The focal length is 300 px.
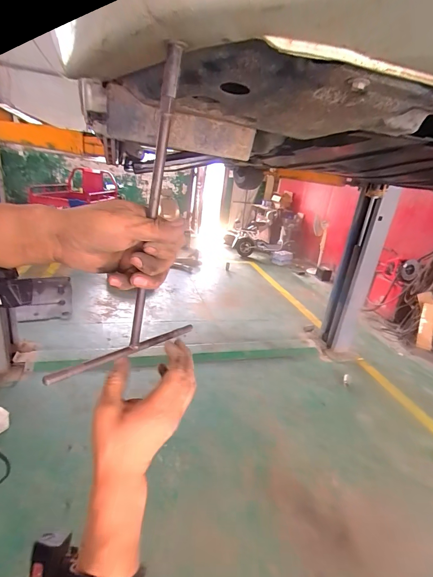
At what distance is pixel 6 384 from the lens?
1.990 meters

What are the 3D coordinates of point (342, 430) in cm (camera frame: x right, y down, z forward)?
(85.5, 96.2, 206.7)

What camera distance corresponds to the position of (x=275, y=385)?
235.4 centimetres

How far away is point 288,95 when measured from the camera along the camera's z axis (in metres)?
0.300

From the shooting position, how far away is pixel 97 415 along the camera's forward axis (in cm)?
31.2

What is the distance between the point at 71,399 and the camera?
1933mm

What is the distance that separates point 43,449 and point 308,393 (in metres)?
1.774

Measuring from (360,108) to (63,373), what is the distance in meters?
0.389

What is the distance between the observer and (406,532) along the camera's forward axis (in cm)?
151.7

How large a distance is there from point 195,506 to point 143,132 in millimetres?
1695

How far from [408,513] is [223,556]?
1.013 meters

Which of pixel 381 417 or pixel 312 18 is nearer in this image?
pixel 312 18

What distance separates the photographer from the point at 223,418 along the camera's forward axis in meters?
2.006

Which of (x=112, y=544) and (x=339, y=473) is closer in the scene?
(x=112, y=544)

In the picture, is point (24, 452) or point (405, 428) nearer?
point (24, 452)

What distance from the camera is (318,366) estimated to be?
2.654m

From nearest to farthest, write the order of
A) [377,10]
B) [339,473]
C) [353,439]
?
[377,10] → [339,473] → [353,439]

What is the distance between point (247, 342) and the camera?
9.102 ft

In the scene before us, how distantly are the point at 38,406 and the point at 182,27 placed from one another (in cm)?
216.9

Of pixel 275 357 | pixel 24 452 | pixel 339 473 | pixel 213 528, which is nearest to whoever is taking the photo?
pixel 213 528

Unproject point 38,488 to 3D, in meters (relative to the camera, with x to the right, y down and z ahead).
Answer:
(-0.842, 0.950, 1.443)

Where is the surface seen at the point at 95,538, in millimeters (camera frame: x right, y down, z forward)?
(-110, 229, 279)

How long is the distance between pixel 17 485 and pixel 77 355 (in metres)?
1.036
